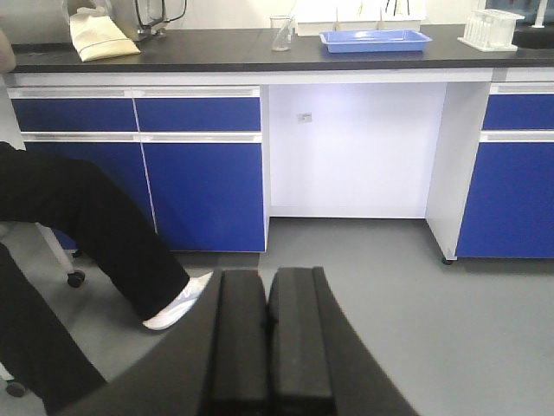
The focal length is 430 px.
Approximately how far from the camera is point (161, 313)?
4.224 feet

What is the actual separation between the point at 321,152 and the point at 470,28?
0.655m

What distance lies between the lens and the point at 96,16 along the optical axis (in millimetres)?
1336

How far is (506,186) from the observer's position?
1334 millimetres

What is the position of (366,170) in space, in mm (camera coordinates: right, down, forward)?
(399, -74, 1717)

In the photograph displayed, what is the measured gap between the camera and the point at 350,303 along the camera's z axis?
1389 mm

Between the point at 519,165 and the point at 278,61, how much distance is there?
2.597ft

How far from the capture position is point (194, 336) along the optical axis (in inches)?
3.22

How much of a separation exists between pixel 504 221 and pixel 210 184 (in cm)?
96.0

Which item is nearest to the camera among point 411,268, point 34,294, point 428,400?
point 34,294

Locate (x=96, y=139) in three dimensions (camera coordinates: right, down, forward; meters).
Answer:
(-0.542, -0.155, 1.358)

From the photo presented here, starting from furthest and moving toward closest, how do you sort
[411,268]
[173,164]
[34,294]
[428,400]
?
[411,268]
[173,164]
[428,400]
[34,294]

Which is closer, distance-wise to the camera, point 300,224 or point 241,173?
point 241,173

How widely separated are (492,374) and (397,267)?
19.02 inches

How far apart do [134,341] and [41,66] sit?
849 millimetres

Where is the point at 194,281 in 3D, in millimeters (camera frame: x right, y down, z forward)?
(-235, 298, 1374)

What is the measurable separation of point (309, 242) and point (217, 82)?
77.1 centimetres

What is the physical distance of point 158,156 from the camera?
4.495 feet

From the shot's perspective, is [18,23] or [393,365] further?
[18,23]

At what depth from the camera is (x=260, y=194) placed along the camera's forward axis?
1.414m

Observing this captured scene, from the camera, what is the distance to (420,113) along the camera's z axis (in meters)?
1.597

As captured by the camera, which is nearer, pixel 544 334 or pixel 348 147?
pixel 544 334

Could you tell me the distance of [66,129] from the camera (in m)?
1.350
